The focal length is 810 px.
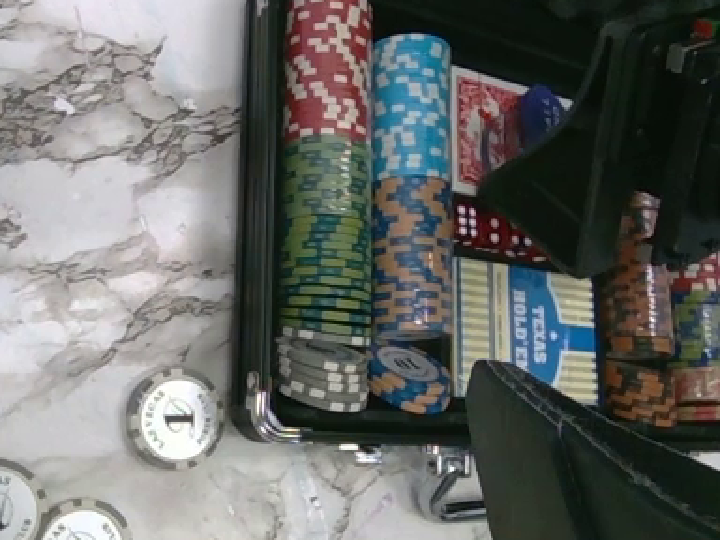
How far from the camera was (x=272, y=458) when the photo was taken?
34.5 centimetres

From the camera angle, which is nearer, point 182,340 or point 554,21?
point 182,340

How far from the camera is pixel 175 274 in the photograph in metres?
0.34

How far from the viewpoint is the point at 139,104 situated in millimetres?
339

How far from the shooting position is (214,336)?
0.34 m

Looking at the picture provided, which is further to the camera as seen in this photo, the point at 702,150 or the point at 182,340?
the point at 182,340

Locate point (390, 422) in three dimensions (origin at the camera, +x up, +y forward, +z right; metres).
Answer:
(-0.063, 0.335, 0.012)

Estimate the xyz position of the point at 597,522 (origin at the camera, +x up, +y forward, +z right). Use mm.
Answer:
(-29, 96, 27)

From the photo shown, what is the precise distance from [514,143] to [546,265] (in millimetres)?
63

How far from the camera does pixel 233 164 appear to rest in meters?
0.36

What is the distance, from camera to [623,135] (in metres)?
0.30

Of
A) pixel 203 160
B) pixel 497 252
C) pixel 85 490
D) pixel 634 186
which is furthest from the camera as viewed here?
pixel 497 252

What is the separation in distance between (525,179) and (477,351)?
8.1 cm

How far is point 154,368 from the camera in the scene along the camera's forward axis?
323 mm

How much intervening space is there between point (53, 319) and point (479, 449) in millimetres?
210

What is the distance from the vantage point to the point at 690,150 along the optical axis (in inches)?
11.96

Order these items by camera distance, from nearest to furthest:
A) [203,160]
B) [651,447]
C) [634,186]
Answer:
[651,447] < [634,186] < [203,160]

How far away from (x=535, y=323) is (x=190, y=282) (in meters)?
0.17

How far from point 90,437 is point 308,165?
138mm

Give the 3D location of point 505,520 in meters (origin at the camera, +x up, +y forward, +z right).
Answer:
(-0.039, 0.130, 0.022)

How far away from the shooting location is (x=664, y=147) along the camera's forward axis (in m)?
0.32

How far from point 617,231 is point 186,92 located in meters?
0.19
